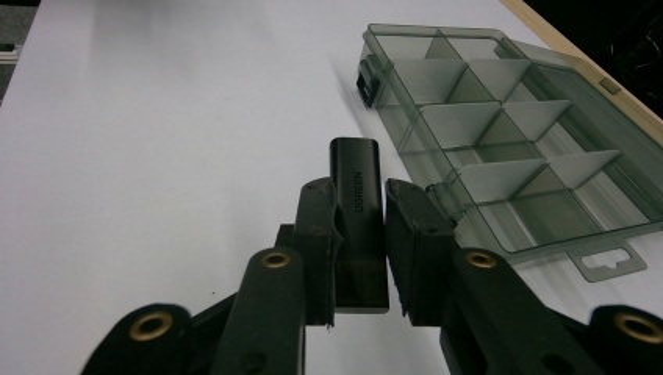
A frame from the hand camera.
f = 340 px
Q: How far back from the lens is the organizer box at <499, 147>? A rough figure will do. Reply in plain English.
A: The organizer box at <499, 147> sits 23 centimetres from the camera.
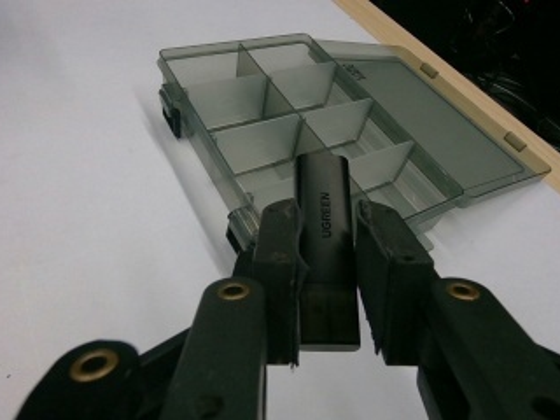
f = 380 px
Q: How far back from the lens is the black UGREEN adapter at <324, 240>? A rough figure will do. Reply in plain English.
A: The black UGREEN adapter at <324, 240> sits 9 centimetres from the camera.
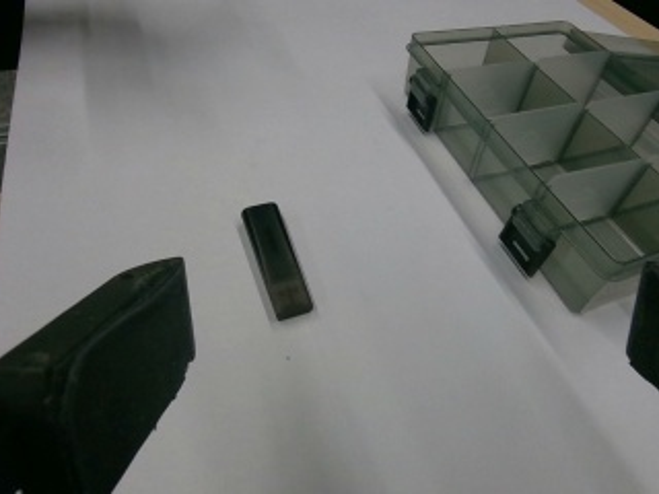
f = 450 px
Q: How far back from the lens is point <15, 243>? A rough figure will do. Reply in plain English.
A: Point <15, 243> sits 22 centimetres from the camera.
